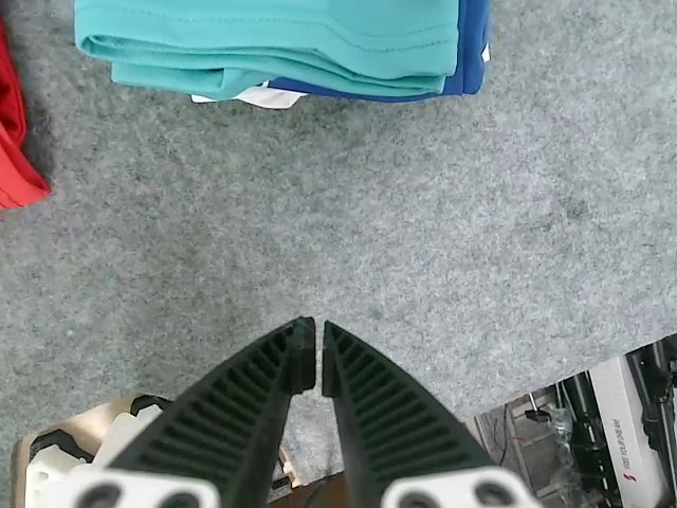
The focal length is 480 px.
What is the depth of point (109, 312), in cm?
24.6
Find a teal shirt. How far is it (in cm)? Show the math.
Position in the image: (213, 48)
Endpoints: (80, 49), (456, 49)
Apparent size = 456 - 80 = 376 px
Real size ≈ 14.0 cm
Depth = focal length × real size / apparent size = 480 × 14.0 / 376 = 17.9 cm
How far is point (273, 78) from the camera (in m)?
0.194
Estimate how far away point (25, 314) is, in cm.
24.0
